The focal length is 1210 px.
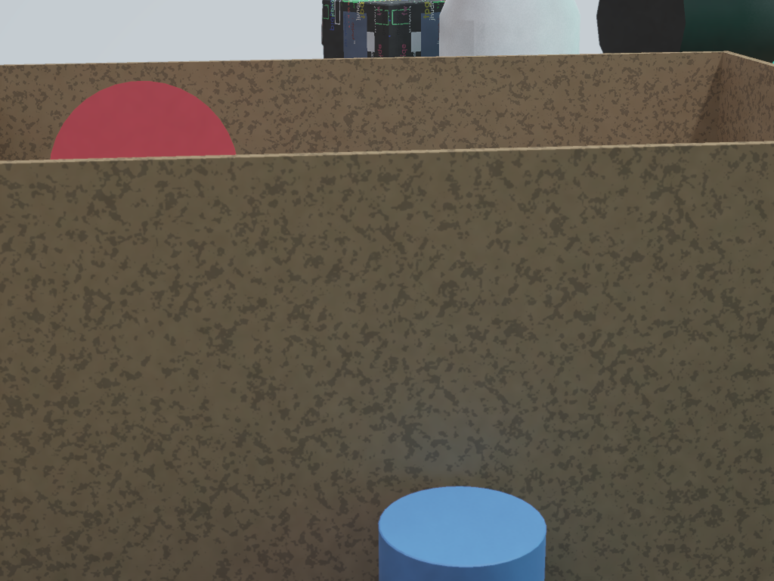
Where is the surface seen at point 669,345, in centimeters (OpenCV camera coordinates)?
(9.0, 1.7, 38.5)

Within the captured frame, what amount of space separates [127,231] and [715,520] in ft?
0.703

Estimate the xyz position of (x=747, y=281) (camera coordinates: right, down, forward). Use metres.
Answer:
(0.113, -0.003, 0.382)

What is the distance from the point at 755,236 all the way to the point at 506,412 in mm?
95

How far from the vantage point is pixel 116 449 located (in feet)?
1.235

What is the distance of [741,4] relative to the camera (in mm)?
825

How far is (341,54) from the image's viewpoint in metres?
0.715

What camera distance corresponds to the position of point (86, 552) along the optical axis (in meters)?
0.386

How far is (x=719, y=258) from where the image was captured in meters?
0.378

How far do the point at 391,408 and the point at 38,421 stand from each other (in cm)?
10.8

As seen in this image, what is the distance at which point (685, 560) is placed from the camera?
1.341ft

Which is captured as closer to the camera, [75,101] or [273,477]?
[273,477]

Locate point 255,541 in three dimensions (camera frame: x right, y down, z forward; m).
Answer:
(-0.042, 0.081, 0.390)

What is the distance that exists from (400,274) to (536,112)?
0.274 meters

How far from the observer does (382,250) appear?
367 mm

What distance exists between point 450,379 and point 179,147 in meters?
0.117

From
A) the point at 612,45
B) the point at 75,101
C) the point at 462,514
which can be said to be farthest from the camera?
the point at 612,45

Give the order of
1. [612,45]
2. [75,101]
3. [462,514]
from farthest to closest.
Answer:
[612,45] > [75,101] > [462,514]

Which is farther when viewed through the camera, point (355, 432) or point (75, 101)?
point (75, 101)

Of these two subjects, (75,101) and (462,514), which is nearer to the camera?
(462,514)

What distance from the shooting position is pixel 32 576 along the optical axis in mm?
386

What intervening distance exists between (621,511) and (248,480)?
0.123 m

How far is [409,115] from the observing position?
0.613 meters
